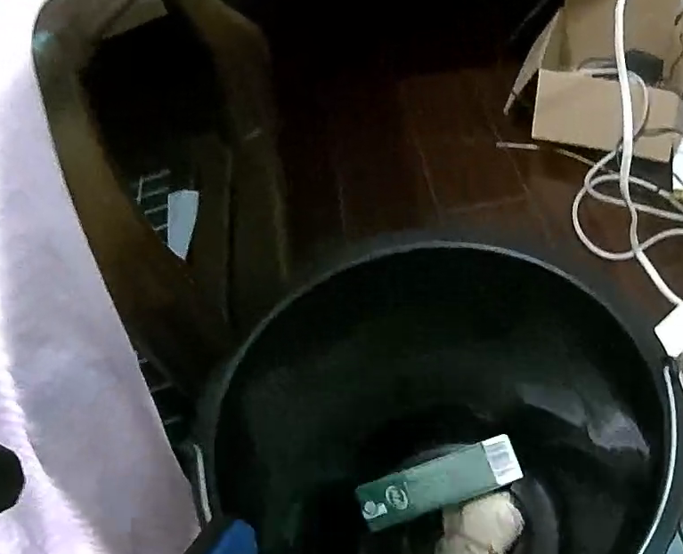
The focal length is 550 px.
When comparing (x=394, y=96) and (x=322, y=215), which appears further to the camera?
(x=394, y=96)

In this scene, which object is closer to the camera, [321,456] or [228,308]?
[321,456]

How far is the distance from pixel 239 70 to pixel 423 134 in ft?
0.96

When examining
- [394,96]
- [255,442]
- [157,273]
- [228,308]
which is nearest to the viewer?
[157,273]

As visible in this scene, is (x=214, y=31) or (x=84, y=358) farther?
(x=214, y=31)

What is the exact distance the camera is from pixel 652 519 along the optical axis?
7.14 inches

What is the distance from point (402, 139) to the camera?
31.49 inches

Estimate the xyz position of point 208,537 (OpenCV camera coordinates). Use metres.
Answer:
(-0.029, 0.050, 0.098)

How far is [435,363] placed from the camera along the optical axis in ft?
1.25

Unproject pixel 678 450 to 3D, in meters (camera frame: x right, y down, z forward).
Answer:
(0.146, 0.074, 0.197)

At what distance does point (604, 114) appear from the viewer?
64.8cm

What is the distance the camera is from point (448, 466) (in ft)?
1.33

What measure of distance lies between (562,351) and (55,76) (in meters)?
0.30

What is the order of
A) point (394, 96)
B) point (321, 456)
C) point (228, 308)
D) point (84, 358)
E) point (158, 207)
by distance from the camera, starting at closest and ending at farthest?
point (84, 358) < point (321, 456) < point (228, 308) < point (158, 207) < point (394, 96)

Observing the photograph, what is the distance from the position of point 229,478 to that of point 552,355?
210mm

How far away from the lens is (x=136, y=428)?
0.28 metres

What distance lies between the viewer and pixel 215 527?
0.334ft

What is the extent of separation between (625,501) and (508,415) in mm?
144

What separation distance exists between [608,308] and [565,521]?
20.2 cm

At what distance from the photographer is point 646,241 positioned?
0.58 metres

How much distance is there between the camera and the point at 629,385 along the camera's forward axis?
256 mm

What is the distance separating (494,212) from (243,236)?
0.31 meters

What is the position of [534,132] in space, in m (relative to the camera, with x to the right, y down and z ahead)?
(0.256, -0.208, 0.707)
